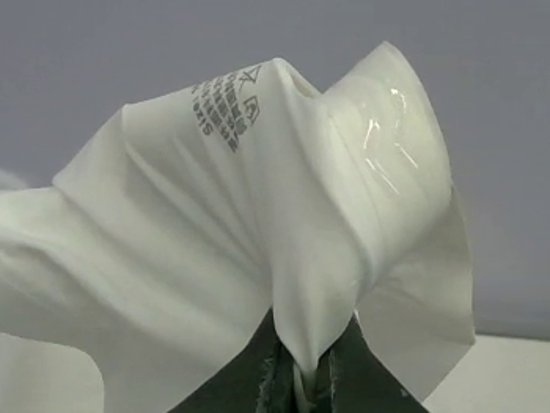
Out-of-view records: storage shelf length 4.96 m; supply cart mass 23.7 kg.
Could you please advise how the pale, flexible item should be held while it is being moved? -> Grip it gently but securely
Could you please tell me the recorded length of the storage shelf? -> 4.96 m
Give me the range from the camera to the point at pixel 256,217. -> around 5.2 inches
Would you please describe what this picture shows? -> A dark two-fingered gripper is pinching a folded, off-white flexible item with grey printing and a glossy patch, against a plain grey background.
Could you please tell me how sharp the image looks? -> Somewhat soft and low-resolution
